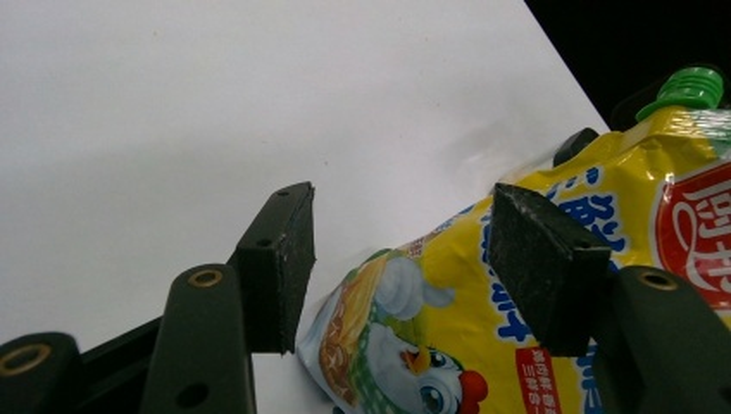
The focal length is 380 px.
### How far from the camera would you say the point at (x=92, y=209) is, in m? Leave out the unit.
0.175

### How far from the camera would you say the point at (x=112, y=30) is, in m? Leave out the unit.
0.214

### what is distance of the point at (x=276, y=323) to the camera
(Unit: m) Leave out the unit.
0.076

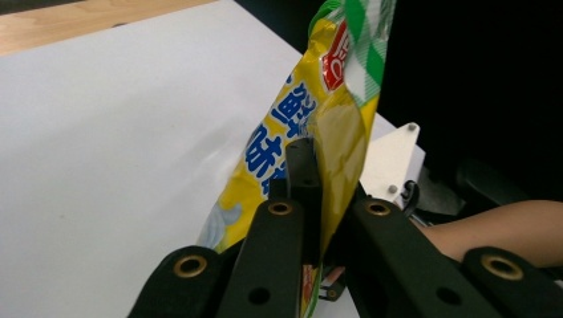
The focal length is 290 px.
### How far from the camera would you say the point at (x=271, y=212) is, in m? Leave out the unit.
0.073

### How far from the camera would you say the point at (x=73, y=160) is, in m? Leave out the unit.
0.281

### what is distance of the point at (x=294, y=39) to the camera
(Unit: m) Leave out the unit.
0.627

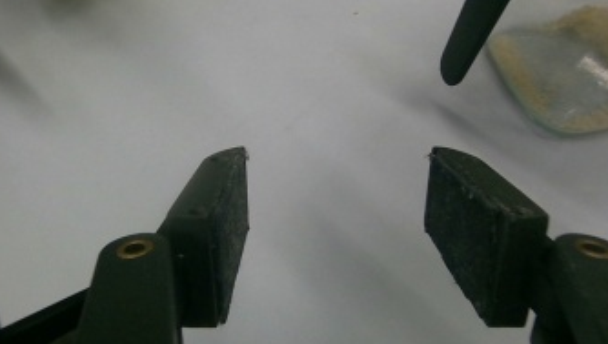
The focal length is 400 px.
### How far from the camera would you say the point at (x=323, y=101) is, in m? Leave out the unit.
0.189

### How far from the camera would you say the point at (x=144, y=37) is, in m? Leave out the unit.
0.222

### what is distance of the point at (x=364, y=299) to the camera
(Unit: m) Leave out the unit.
0.145

